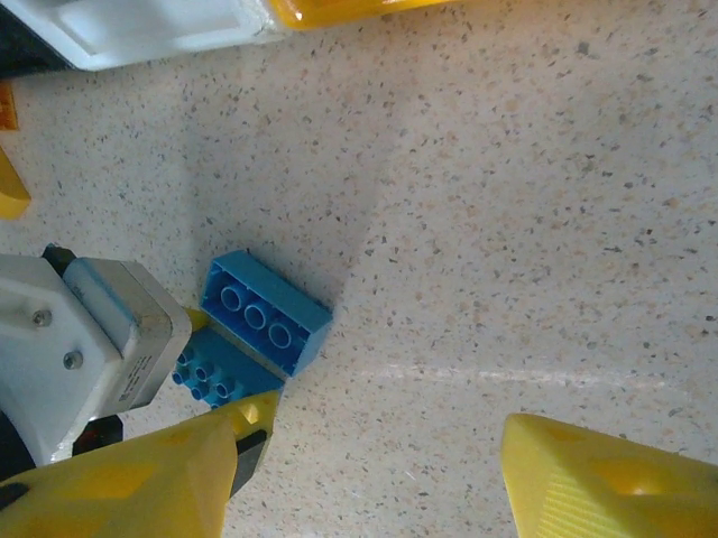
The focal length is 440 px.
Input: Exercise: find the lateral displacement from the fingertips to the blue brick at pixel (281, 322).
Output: 0.039 meters to the left
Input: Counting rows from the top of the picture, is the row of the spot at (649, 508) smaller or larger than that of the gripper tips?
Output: Larger
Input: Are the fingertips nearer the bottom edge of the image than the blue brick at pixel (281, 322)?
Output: Yes
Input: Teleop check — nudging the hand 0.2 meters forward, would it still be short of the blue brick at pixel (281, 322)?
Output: No
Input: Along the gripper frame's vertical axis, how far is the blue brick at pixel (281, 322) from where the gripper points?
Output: 0.039 meters down
